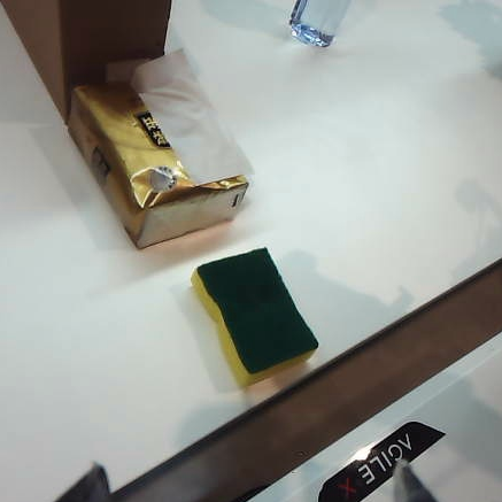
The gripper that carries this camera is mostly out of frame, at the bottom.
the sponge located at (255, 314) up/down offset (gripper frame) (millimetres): down 156
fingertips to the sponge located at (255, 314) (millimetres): 336
